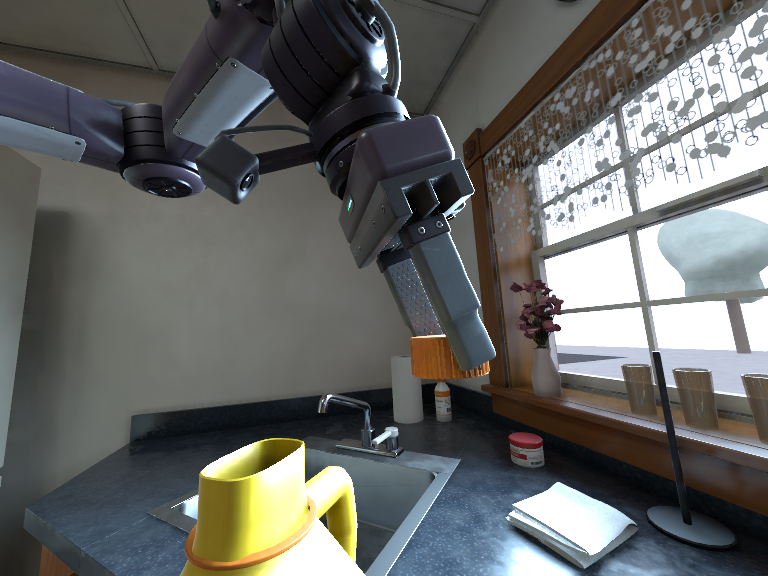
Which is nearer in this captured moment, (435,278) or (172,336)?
(435,278)

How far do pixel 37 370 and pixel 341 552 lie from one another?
4.670 feet

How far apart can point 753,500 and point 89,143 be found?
38.72 inches

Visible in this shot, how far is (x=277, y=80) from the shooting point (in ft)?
0.62

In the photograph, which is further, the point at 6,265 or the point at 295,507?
the point at 6,265

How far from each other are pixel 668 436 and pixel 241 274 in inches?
51.32

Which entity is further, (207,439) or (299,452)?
(207,439)

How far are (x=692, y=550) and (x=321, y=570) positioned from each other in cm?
60.3

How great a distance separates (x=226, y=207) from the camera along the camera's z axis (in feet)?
4.04

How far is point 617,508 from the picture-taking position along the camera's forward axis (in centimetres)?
51.8

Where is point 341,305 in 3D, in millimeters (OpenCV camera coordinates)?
(-187, 77, 1301)

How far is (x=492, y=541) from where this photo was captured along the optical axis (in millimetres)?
454

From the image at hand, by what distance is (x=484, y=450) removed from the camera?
791 millimetres

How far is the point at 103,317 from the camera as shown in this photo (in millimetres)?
1058

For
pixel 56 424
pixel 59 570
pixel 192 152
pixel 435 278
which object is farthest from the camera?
pixel 56 424

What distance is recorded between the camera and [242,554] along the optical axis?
99 mm

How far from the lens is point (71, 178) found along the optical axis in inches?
43.18

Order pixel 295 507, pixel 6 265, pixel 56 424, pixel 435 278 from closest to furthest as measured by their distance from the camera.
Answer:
pixel 295 507 → pixel 435 278 → pixel 6 265 → pixel 56 424

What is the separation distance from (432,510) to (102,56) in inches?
73.52

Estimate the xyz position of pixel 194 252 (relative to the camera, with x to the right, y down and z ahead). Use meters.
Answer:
(-0.749, -0.140, 1.172)

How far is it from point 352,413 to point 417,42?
1508mm

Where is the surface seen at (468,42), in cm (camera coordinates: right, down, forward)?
(33.3, -96.9, 116.9)

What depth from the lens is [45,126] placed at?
0.28m
